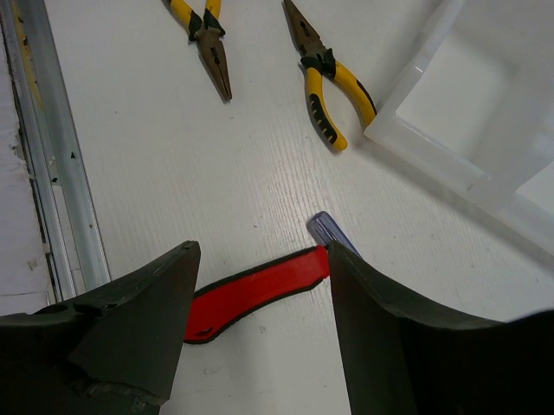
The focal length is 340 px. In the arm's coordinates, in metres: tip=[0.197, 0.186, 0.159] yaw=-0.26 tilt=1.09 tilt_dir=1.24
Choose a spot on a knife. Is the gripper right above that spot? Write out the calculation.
Knife: at (251, 290)
Where the gripper would land: (245, 265)
Offset right in the picture ≈ 0.004 m
Offset up in the picture ≈ -0.021 m
Picture right, in the arm's axes = (cos(yaw), sin(yaw)) = (cos(-0.26), sin(-0.26)) = (0.966, -0.257)
Picture up, in the arm's axes = (-sin(yaw), cos(yaw)) = (0.257, 0.966)
Move = offset right * picture right + offset up * picture up = 0.004 * (0.966, -0.257) + (-0.021) * (0.257, 0.966) = (-0.002, -0.021) m
New position = tip + move = (0.197, 0.186) + (-0.002, -0.021) = (0.195, 0.165) m
Distance to move = sqrt((-0.002)^2 + (-0.021)^2) = 0.021 m
Lined up (within 0.02 m)? 0.021 >= 0.02, so no
